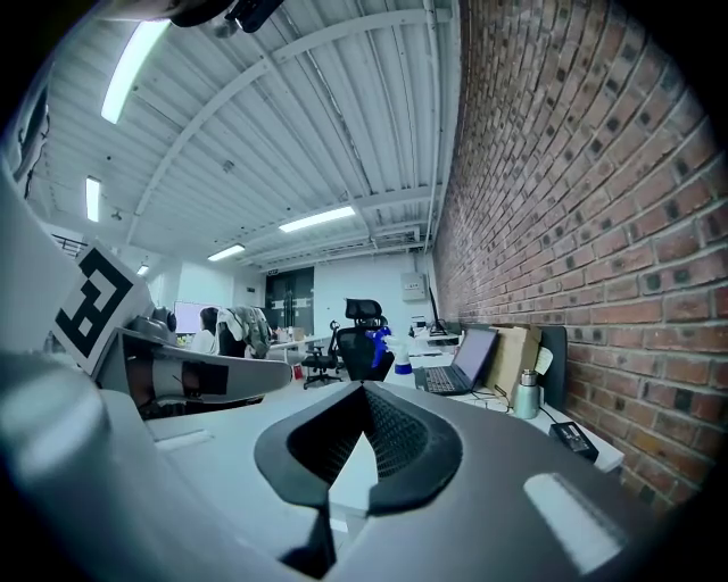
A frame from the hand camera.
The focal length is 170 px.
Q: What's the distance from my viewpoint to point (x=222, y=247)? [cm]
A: Roughly 314.1 cm.
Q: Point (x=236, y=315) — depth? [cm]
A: Roughly 110.0 cm.
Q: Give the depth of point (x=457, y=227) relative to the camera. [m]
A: Roughly 1.580 m.
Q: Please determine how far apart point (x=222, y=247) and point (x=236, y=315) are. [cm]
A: Roughly 324.7 cm.
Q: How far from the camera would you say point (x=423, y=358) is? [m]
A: Roughly 1.149 m.
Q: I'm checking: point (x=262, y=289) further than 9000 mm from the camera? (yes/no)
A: No.
